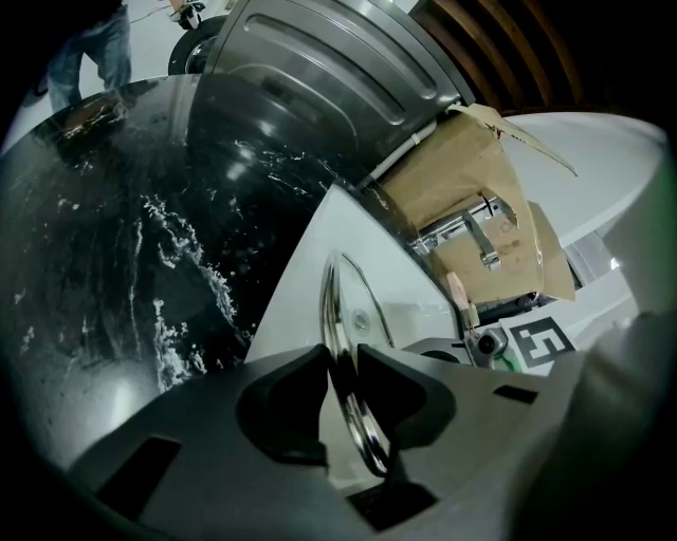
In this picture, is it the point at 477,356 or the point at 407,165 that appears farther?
the point at 407,165

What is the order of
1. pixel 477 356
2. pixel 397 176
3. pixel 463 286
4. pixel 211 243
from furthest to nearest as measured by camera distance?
pixel 463 286
pixel 397 176
pixel 477 356
pixel 211 243

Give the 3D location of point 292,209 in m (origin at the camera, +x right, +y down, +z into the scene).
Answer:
(-0.034, -0.042, 0.107)

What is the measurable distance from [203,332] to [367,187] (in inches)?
10.34

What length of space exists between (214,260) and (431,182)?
0.377m

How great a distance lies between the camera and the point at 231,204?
0.076 metres

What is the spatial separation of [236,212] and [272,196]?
0.031m

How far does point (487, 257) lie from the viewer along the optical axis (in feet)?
0.579

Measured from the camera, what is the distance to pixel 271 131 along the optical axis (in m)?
0.132

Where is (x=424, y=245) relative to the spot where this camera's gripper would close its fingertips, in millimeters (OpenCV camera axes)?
(165, -101, 191)

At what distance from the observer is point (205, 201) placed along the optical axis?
2.61 inches

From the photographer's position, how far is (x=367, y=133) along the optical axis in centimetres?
30.2

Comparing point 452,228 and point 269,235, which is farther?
point 452,228

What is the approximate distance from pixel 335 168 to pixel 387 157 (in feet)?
0.875

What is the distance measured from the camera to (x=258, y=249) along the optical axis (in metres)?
0.079

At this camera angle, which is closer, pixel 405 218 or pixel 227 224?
pixel 227 224

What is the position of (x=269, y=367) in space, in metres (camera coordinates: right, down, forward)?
(-0.031, 0.043, 0.060)

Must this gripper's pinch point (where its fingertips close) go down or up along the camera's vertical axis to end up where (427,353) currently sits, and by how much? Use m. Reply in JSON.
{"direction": "down", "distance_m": 0.034}

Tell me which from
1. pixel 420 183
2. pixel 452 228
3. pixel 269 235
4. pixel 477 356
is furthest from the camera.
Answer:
pixel 420 183

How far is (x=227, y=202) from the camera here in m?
0.075

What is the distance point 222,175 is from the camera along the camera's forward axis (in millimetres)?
78

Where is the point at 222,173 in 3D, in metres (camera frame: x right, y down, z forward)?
(-0.074, -0.060, 0.078)

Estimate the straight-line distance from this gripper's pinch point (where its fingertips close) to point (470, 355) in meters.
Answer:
0.127

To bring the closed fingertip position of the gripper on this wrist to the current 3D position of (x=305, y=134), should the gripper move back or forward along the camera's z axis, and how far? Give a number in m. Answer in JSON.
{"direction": "forward", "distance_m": 0.070}

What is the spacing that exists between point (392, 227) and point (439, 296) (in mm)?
223

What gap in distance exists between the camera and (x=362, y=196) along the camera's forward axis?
0.690 ft

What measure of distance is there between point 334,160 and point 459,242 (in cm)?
33.5
